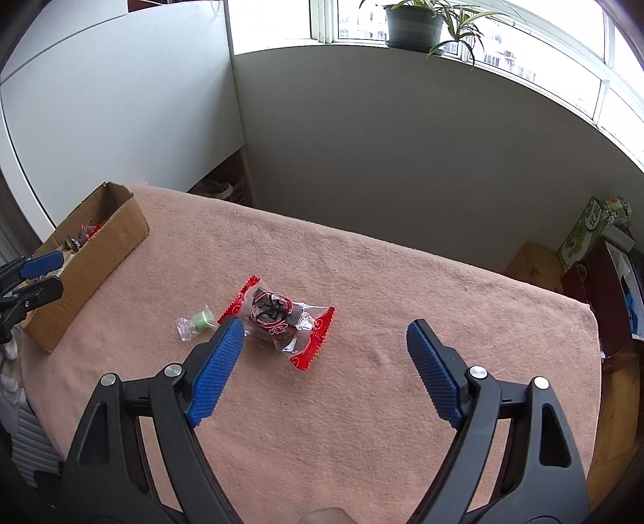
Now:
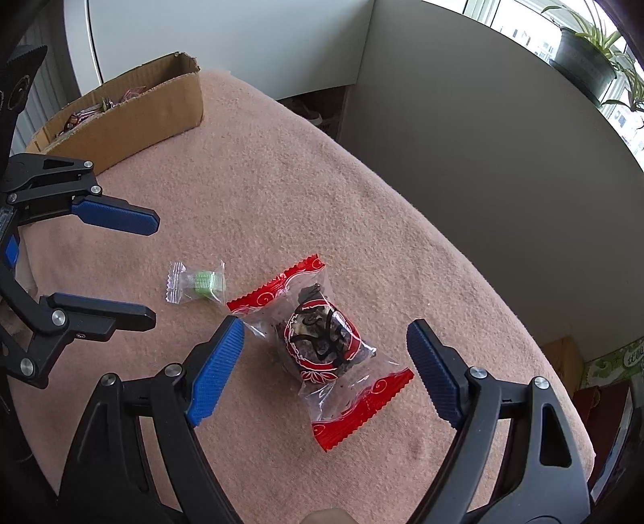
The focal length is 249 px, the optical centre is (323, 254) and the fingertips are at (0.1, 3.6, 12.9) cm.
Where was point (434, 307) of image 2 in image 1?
[341, 271]
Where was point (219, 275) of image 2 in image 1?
[207, 311]
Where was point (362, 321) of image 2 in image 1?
[298, 298]
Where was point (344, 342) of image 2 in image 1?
[283, 306]
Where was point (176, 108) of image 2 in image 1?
[129, 228]
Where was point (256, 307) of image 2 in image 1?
[234, 316]
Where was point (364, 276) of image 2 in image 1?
[289, 275]
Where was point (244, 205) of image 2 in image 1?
[203, 270]
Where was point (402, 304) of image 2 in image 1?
[319, 279]
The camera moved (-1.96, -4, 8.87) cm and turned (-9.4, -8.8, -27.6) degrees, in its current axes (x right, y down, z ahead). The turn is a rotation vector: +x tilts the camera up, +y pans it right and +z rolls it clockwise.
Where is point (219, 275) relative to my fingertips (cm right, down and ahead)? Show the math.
Match in image 1: (207, 311)
Lens distortion: noticeable, but triangulation still works here
Corrected for the turn = (207, 311) rotated by (9.4, 8.8, 27.6) degrees = (247, 221)
Shift in y = 221 - 275 = -54 px
Pixels from centre = 221 - 254 = -33 px
Depth = (focal length * move down - pixels from centre * move ahead) / shift = (249 * (-4) - (-33) * 8.87) / (-54) = (-996 - (-292.71)) / (-54) = -703.29 / (-54) = 13.0 cm
Right of the camera: about -5.8 cm
Down from the camera: about 1.2 cm
Offset = (right, down, depth) - fingertips = (-5.8, 1.2, 13.0) - (0.1, 3.6, 12.9) = (-5.9, -2.4, 0.1) cm
Between the fingers? no
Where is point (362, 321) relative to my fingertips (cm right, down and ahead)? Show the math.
Match in image 1: (298, 298)
Lens distortion: small
Corrected for the turn = (298, 298) rotated by (9.4, 8.8, 27.6) degrees = (327, 251)
Shift in y = 251 - 321 = -70 px
Pixels from centre = 251 - 254 = -3 px
Depth = (focal length * move down - pixels from centre * move ahead) / shift = (249 * (-4) - (-3) * 8.87) / (-70) = (-996 - (-26.61)) / (-70) = -969.39 / (-70) = 13.8 cm
Right of the camera: about 2.3 cm
Down from the camera: about 3.8 cm
Offset = (right, down, depth) - fingertips = (2.3, 3.8, 13.8) - (0.1, 3.6, 12.9) = (2.2, 0.2, 0.9) cm
Between the fingers? maybe
